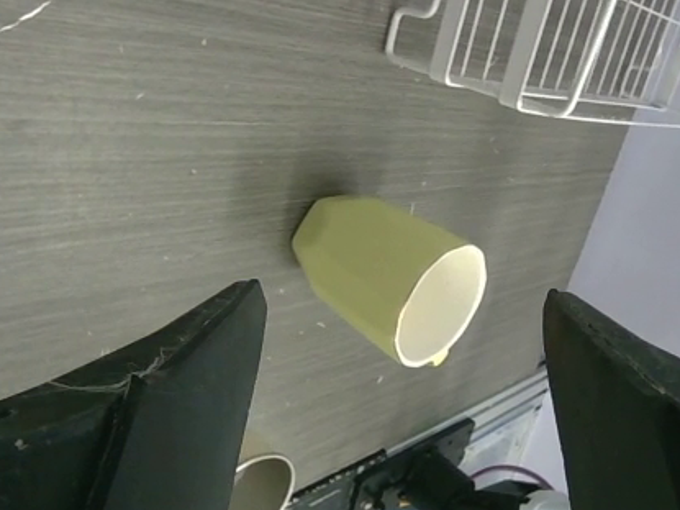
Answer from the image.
Depth reading at the mug @ (387,297) in centimeters? Answer in a sentence.
The distance from the camera to the mug @ (387,297) is 36.2 centimetres.
Give me the depth of pixel (638,38). I need it in centimeters. Answer in a sentence.
The distance from the camera to pixel (638,38) is 64.4 centimetres.
In this picture, how far from the camera is pixel (192,292) in centimeters? Answer in a sentence.
From the lens, pixel (192,292) is about 40.1 centimetres away.
